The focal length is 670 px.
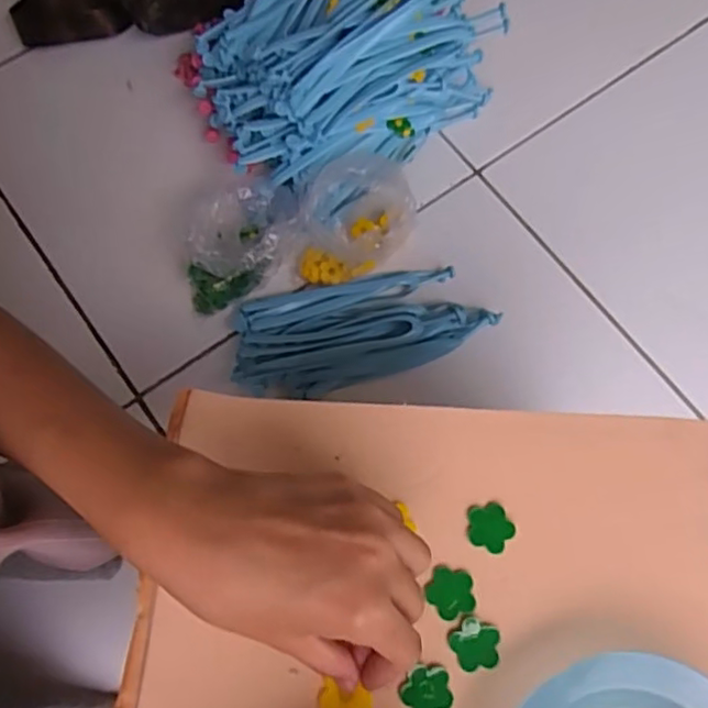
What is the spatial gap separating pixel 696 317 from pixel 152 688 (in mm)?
597

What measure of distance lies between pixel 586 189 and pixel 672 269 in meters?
0.119

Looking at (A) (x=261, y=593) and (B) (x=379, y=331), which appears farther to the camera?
(B) (x=379, y=331)

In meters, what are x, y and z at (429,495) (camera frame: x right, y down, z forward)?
(0.038, 0.071, 0.336)

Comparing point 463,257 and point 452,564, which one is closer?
point 452,564

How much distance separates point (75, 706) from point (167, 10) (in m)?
0.615

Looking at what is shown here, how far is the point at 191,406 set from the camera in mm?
341

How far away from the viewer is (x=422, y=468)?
0.340 metres

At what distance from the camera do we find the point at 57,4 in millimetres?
675

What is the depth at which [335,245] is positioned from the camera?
58.4cm

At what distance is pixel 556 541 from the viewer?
0.330 meters

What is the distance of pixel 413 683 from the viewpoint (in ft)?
1.007

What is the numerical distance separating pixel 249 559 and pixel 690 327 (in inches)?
22.54

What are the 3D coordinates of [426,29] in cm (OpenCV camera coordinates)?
(6.1, -27.6, 56.9)

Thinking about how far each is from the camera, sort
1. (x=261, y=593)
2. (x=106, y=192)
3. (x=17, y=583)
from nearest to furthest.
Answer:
1. (x=261, y=593)
2. (x=17, y=583)
3. (x=106, y=192)

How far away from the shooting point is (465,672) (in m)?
0.311

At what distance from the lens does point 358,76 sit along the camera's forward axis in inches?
22.69

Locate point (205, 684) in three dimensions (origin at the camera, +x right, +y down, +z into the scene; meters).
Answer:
(-0.068, 0.151, 0.306)

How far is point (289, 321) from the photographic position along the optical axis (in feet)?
1.990

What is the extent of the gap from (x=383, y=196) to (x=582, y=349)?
0.238m

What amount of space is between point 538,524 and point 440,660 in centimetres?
8.0

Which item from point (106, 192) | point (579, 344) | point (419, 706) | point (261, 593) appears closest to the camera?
point (261, 593)

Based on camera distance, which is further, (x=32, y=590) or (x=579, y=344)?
(x=579, y=344)
